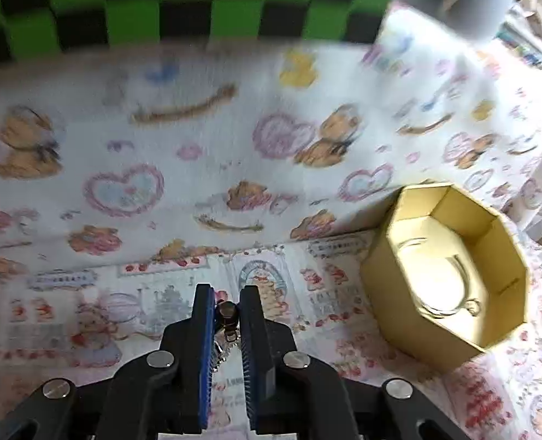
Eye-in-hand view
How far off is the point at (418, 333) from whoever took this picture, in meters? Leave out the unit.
0.166
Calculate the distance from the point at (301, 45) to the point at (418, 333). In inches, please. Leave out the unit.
6.1
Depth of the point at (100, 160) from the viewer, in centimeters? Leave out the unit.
12.1
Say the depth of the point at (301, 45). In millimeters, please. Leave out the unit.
108
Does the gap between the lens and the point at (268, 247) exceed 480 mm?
No
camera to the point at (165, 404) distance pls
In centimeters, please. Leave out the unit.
6.6
